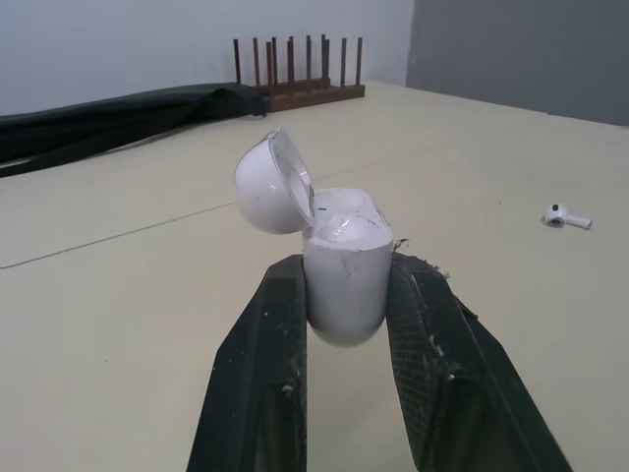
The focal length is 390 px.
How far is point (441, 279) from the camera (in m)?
0.08
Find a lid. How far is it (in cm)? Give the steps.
Position in the image: (271, 179)
Edges: (254, 148), (291, 232)
Span in pixels = sqrt((291 - 254)^2 + (232 - 148)^2) = 92 px
Actual span: about 2.0 cm
Distance = focal length * actual span / span in pixels = 390 * 2.0 / 92 = 8.5 cm
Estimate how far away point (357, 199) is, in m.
0.09
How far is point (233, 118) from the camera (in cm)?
56.7
